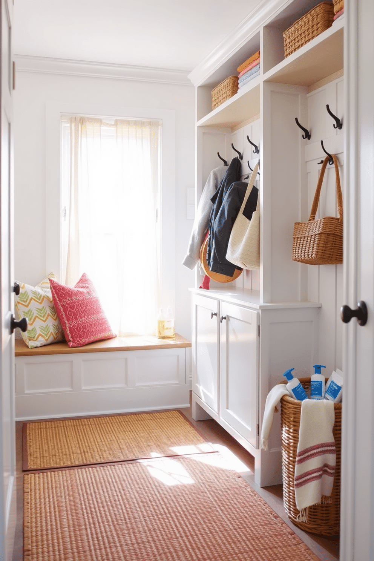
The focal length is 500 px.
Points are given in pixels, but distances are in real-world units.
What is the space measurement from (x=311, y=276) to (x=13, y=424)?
156 centimetres

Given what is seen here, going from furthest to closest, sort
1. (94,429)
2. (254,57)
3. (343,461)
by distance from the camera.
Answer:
(94,429) → (254,57) → (343,461)

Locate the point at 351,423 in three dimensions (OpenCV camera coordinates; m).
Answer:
(0.52, 0.45, 1.59)

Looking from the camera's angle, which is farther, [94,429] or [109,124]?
[109,124]

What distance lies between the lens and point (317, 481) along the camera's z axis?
1946 millimetres

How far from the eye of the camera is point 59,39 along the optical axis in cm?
332

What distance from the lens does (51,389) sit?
344 cm

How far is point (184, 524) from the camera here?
2.10 metres

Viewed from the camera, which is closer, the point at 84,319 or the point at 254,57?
the point at 254,57

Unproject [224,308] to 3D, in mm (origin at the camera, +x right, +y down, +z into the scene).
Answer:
(215, 157, 2848)

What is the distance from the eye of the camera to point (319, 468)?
6.41ft

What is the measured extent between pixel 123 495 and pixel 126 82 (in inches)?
119

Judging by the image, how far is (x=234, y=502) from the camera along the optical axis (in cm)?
227

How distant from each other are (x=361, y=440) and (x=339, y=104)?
1.52 meters

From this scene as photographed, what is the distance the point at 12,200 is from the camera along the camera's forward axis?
1.99 m

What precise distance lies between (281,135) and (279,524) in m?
1.80

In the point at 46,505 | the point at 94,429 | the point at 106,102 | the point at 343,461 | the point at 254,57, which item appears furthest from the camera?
the point at 106,102

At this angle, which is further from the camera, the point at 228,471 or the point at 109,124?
the point at 109,124

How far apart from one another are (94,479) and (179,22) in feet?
8.68

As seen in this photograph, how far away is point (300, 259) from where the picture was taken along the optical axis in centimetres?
230

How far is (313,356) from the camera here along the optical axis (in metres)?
2.51

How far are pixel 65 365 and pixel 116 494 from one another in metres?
1.28

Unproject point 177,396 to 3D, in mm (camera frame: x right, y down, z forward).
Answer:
(-71, 863, 3729)
